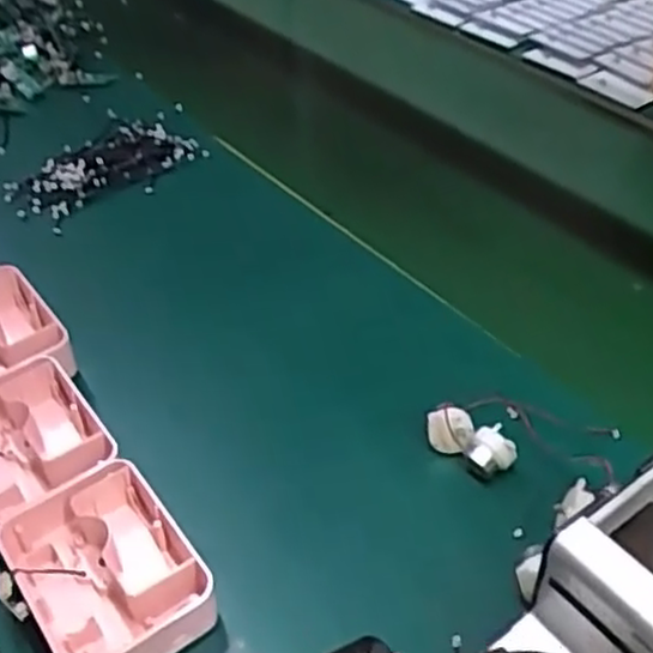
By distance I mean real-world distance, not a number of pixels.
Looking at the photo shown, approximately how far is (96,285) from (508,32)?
2.261 ft

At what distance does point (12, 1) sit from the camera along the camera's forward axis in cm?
113.4

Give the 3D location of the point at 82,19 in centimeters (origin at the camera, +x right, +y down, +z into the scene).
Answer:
(-33.0, -41.4, 113.4)

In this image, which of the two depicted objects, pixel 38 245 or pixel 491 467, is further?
pixel 38 245

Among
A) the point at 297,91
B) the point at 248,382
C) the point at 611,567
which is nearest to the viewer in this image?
the point at 611,567

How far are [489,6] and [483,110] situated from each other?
0.185 meters

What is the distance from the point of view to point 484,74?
114.2 cm

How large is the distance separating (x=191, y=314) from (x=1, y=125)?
1.262 feet

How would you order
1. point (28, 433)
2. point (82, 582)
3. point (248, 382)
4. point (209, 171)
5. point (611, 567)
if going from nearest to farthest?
1. point (611, 567)
2. point (82, 582)
3. point (28, 433)
4. point (248, 382)
5. point (209, 171)

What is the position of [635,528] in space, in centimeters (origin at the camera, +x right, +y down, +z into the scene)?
(16.3, 10.7, 46.3)

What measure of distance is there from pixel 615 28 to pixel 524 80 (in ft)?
0.633

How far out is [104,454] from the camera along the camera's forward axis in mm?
593

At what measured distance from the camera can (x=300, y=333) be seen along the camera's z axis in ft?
2.573

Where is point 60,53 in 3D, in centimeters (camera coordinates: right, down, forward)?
(-34.6, -35.6, 109.5)

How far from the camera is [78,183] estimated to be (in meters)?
0.886

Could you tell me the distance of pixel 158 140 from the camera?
0.936 meters

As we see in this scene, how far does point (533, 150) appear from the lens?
1.068m

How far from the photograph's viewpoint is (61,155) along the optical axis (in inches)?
36.25

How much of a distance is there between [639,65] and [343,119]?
37.4 centimetres

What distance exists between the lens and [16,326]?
0.748 m

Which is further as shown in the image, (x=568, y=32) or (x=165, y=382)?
(x=568, y=32)

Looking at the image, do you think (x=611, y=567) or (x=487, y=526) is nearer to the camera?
(x=611, y=567)

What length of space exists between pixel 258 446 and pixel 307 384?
0.230ft
